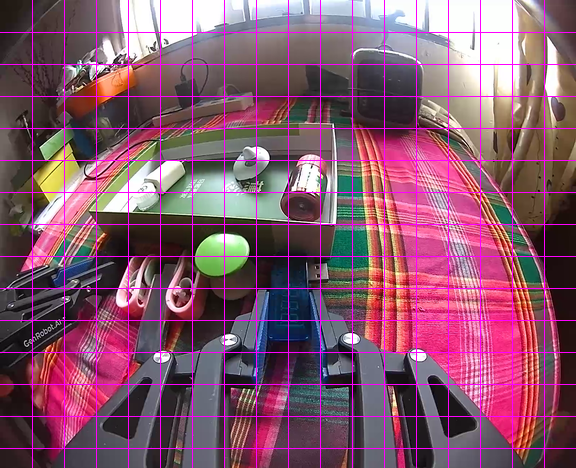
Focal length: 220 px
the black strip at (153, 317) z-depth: 11.9 centimetres.
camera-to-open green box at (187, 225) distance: 14.5 centimetres.
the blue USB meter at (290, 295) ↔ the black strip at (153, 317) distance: 9.0 centimetres.
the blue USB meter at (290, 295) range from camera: 12.4 centimetres.
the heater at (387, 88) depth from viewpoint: 24.4 centimetres.
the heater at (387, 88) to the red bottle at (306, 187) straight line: 24.9 centimetres.
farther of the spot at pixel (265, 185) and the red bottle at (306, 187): The spot at pixel (265, 185).
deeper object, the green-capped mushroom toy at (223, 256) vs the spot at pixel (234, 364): The green-capped mushroom toy at (223, 256).
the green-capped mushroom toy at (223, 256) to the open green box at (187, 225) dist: 4.5 centimetres.
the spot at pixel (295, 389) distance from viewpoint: 9.8 centimetres.
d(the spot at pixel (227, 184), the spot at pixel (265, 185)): 4.1 centimetres.
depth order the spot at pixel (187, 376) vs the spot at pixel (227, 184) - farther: The spot at pixel (227, 184).
